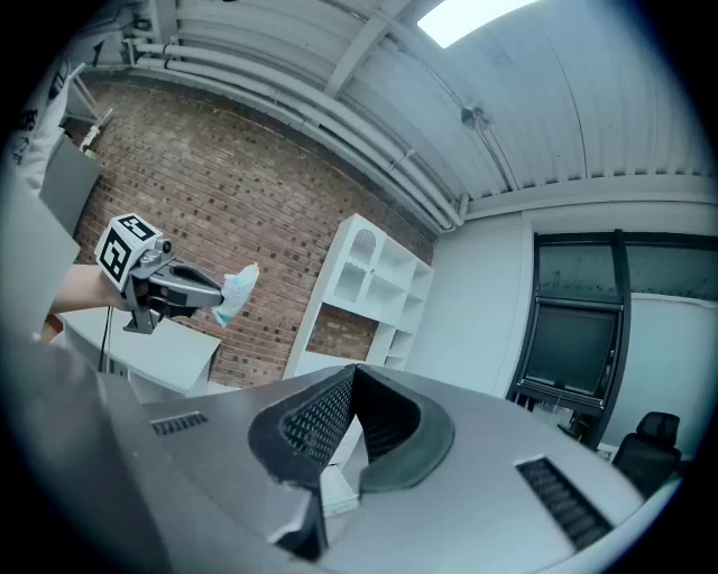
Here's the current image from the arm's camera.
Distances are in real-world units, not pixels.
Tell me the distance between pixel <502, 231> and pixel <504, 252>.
About 0.26 meters
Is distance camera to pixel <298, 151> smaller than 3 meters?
Yep
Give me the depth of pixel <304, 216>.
About 1.29 meters
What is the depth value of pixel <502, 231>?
About 1.44 meters
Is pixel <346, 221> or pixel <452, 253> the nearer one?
Pixel <346, 221>
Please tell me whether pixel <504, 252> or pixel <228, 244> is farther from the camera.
Pixel <504, 252>
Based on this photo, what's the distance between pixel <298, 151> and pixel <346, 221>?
About 0.78 meters
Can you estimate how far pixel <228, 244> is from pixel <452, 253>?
About 2.23 meters
